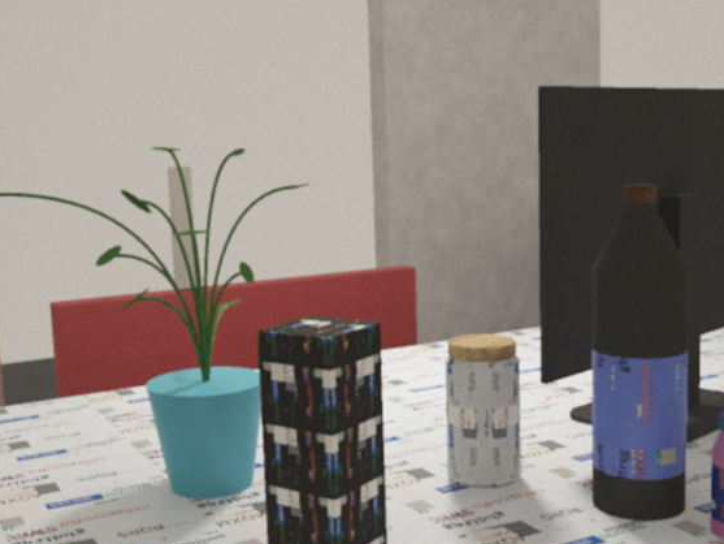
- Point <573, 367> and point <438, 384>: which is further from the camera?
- Point <438, 384>
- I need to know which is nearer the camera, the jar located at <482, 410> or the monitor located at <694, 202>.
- The jar
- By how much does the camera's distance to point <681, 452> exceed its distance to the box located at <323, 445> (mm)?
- 127 millimeters
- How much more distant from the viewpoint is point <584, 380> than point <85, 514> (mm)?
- 460 millimeters
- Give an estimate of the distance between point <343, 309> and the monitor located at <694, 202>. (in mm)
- 1285 millimeters
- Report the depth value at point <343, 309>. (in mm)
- 2408 millimeters
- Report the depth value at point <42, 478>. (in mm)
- 1101 millimeters
